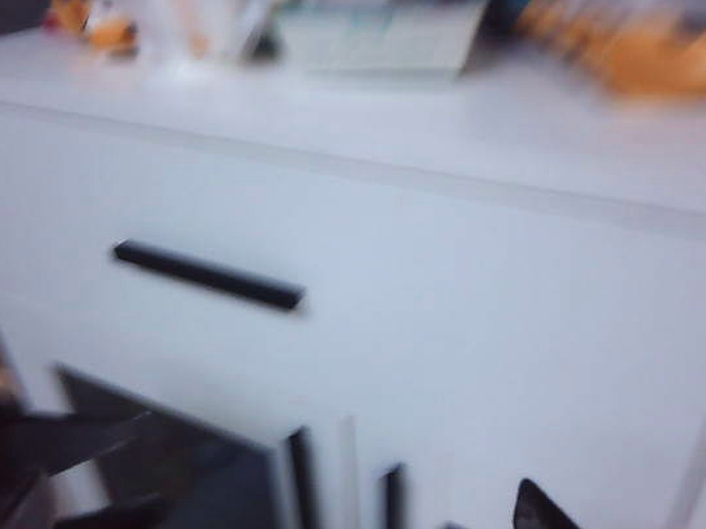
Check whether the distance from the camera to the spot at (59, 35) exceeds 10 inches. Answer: yep
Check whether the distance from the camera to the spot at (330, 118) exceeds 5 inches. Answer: yep
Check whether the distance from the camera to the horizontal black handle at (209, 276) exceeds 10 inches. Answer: yep
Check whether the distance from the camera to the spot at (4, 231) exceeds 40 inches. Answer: nope
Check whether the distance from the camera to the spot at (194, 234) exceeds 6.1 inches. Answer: yep
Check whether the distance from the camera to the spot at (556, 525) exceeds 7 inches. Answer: nope
